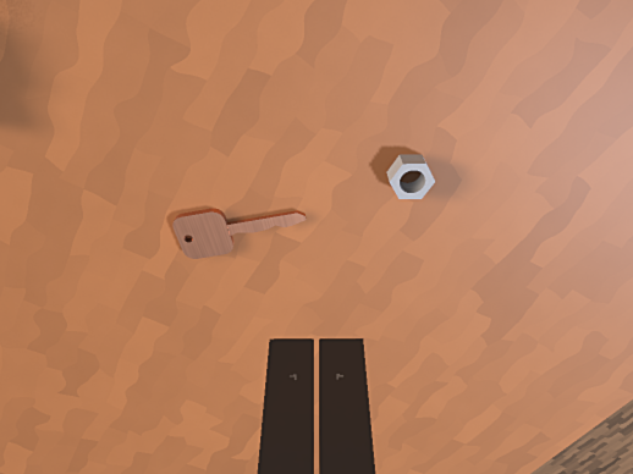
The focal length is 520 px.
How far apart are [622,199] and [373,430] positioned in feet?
0.62

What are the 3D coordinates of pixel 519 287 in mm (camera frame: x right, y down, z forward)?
(99, 25, 251)

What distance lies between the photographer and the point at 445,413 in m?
0.31

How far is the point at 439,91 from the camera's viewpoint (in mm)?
193

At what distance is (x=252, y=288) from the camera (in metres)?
0.25

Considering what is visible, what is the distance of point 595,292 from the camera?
0.834 feet

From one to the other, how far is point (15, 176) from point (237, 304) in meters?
0.11

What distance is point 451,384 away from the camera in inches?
11.47

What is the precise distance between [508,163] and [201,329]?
165 millimetres

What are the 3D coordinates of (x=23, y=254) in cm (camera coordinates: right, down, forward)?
(-12.9, 0.8, 23.3)

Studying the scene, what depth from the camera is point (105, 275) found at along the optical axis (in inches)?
9.47

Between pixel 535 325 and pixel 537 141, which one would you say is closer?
pixel 537 141

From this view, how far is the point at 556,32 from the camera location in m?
0.18

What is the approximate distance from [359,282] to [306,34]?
0.383 ft

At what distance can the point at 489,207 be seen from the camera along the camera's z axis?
0.734 feet

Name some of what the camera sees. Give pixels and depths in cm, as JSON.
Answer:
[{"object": "nut", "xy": [414, 186], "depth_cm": 21.2}, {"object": "key", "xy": [220, 231], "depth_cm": 22.4}]

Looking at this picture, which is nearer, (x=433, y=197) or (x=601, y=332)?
(x=433, y=197)
